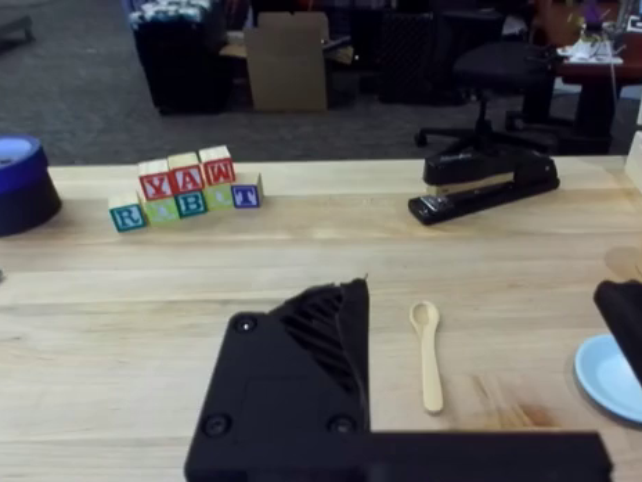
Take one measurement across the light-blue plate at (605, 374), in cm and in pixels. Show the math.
Real size ~ 6.6 cm
Edge pixels: (585, 340), (631, 420)
Size in the image = sqrt((631 - 585)**2 + (420 - 340)**2) = 92 px
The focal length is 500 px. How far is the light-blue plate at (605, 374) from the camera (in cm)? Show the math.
Depth = focal length * real size / size in the image = 500 * 6.6 / 92 = 35.9 cm
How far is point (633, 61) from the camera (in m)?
1.32
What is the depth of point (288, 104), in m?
3.14
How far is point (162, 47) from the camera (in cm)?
291.7
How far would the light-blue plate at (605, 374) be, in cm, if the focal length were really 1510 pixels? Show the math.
Depth = focal length * real size / size in the image = 1510 * 6.6 / 92 = 108.3 cm
